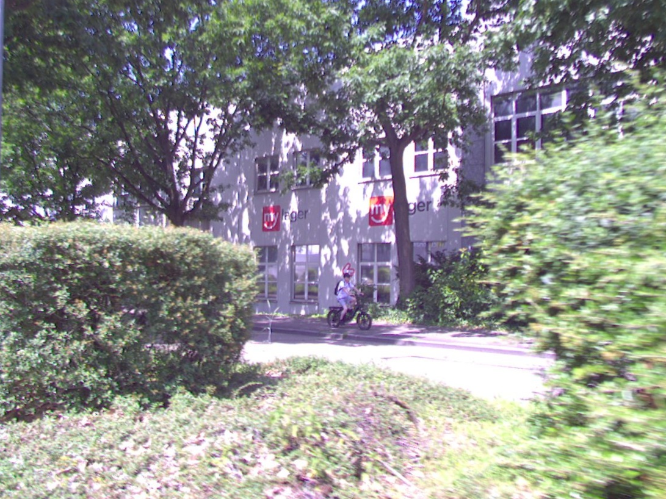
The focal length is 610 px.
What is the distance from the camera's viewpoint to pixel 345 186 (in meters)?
30.8

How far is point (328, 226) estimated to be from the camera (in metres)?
31.4

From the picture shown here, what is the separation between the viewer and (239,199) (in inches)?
1408

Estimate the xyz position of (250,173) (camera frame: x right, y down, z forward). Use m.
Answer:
(-4.79, -4.30, 35.28)

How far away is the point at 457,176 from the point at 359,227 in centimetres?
571

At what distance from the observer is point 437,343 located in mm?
15145

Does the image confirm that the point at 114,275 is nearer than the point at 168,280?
Yes

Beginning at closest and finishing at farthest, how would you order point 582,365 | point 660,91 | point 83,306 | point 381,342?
point 660,91, point 83,306, point 582,365, point 381,342

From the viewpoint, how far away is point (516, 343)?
14779 mm

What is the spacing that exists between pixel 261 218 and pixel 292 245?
2.93m

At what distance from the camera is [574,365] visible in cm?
1206

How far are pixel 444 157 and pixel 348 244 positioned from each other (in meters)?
8.12

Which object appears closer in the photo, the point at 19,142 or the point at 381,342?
the point at 381,342

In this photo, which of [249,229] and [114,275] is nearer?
[114,275]

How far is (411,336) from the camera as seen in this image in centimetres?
1640

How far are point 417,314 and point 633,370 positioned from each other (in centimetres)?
881

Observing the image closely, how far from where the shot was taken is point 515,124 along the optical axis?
25539mm

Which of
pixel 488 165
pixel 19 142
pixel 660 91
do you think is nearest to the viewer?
pixel 660 91

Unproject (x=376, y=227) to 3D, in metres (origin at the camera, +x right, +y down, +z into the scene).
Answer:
(2.13, -1.02, 29.50)

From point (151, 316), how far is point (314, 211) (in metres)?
27.4

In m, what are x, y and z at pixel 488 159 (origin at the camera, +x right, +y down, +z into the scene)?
(6.58, -3.71, 26.02)

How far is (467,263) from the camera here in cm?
2162

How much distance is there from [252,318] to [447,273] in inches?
568
